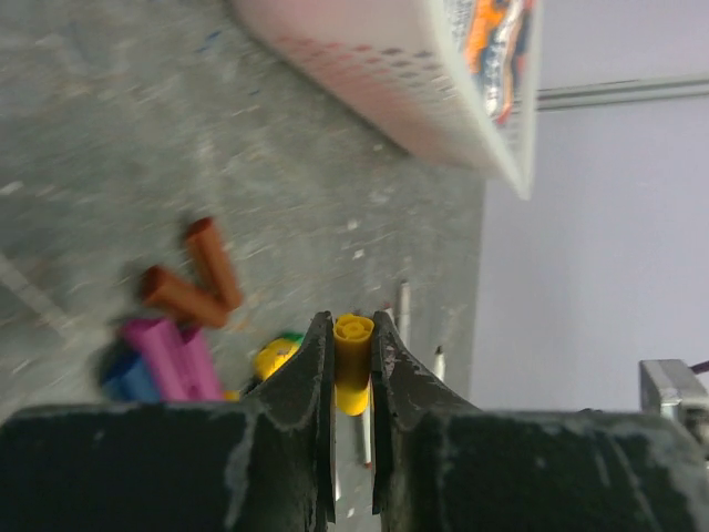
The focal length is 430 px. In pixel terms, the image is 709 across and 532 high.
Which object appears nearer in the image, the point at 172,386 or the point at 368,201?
the point at 172,386

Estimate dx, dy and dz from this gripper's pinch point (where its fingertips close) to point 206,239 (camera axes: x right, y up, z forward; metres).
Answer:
(-0.060, 0.029, 0.024)

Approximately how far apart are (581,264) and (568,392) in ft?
0.717

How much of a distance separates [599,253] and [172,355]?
73.7 centimetres

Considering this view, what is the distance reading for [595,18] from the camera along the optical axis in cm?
60.3

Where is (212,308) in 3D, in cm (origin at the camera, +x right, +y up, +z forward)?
(-6.1, -1.8, 17.7)

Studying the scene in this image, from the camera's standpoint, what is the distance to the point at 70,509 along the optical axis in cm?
3.0

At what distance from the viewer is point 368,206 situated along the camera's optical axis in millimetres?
333

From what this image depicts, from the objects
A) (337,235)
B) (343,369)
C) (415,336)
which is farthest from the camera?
(415,336)

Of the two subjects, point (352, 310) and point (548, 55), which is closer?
point (352, 310)

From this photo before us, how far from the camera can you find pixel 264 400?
0.254ft

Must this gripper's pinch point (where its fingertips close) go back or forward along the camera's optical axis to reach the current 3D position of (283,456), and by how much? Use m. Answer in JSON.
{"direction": "back", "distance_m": 0.102}

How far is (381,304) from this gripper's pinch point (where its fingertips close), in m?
0.222

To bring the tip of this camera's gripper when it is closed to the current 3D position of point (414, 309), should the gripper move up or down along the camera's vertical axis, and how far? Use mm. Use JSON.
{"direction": "down", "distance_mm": 27}

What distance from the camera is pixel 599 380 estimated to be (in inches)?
27.74

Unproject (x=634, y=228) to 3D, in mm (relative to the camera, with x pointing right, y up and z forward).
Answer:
(448, 60, 704)

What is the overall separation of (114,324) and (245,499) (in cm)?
13.6

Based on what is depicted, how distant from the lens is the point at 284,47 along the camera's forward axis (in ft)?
0.649

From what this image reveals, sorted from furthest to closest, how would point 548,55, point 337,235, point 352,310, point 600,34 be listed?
1. point 548,55
2. point 600,34
3. point 352,310
4. point 337,235

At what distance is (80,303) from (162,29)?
0.342ft

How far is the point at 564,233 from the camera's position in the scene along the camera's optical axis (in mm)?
750

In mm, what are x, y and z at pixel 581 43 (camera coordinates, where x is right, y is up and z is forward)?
(337, 340, 657)

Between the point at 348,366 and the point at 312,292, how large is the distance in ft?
0.469

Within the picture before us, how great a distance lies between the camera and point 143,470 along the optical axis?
3.1cm

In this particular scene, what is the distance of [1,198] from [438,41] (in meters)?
0.136

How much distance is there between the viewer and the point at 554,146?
77.3 centimetres

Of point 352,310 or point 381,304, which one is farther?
point 381,304
